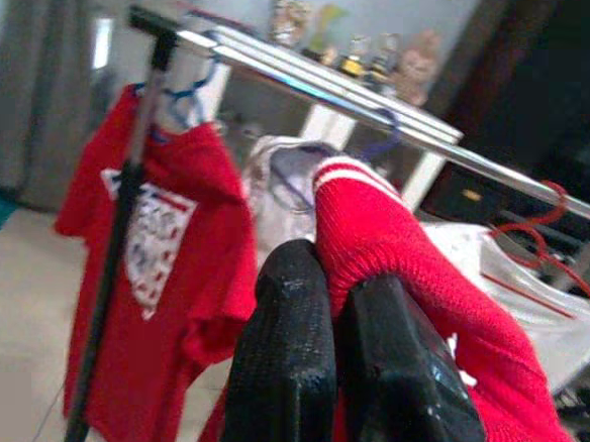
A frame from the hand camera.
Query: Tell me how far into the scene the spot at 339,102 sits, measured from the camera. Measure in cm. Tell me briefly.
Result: The spot at 339,102 is at a depth of 48.2 cm.
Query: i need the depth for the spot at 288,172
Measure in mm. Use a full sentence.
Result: Measured from the camera, the spot at 288,172 is 585 mm away.
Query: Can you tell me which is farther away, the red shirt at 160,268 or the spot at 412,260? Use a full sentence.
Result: Of the red shirt at 160,268 and the spot at 412,260, the camera is farther from the red shirt at 160,268.
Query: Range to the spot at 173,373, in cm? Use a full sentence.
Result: From the lens, the spot at 173,373 is about 50.6 cm away.
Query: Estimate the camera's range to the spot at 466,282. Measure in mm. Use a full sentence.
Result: Along the camera's viewing axis, the spot at 466,282 is 84 mm out.
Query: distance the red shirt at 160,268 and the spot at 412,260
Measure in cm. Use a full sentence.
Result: A straight line from the red shirt at 160,268 to the spot at 412,260 would be 48.3 cm long.
